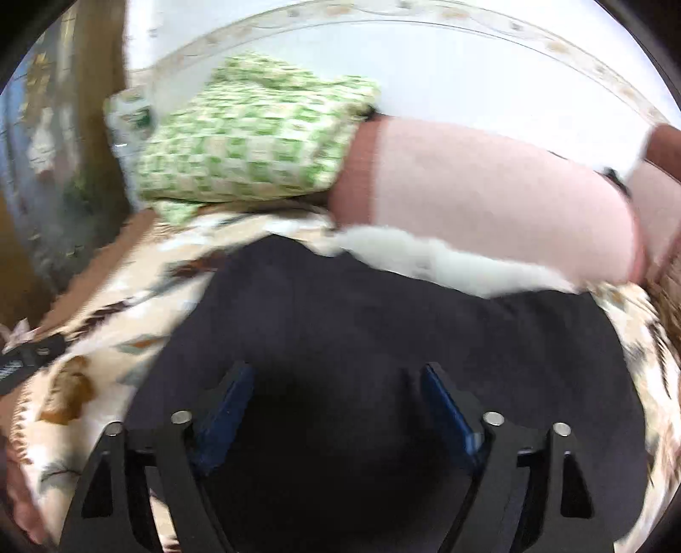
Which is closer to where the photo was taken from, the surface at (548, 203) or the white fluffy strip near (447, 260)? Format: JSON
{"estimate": "white fluffy strip near (447, 260)"}

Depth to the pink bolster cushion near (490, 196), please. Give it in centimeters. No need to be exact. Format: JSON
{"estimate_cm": 37}

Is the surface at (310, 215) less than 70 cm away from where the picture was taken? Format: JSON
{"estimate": true}

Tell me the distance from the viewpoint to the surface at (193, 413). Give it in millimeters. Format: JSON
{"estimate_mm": 70}

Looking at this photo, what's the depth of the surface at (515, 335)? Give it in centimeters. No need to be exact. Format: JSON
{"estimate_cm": 16}

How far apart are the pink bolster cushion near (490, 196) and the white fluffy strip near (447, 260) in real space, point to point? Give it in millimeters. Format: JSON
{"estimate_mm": 222}

